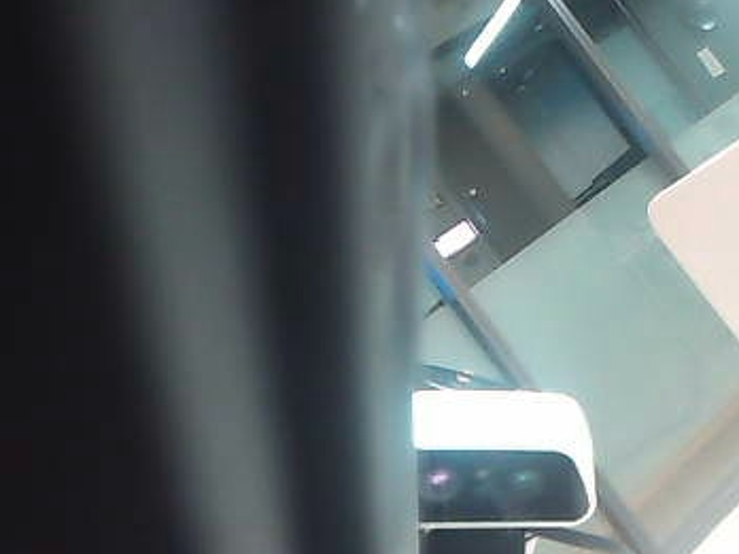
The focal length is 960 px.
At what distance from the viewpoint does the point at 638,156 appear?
133.08 inches

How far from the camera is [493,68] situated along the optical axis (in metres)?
3.45

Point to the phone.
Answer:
(81, 196)

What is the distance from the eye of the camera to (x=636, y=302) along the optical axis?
10.561 ft

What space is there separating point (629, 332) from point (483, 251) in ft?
1.84

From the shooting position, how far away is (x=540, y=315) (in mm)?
3185

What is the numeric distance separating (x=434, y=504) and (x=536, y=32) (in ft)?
11.29

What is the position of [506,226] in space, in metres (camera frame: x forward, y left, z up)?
(3.282, -0.470, 0.175)

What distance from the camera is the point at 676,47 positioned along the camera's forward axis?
353.2cm

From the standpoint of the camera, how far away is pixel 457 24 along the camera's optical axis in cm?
347.8

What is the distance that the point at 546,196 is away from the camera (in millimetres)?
3318

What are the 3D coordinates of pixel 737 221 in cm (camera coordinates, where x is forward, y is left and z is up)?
(89.7, -35.2, 5.2)

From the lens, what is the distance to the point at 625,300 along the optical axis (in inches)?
126.75
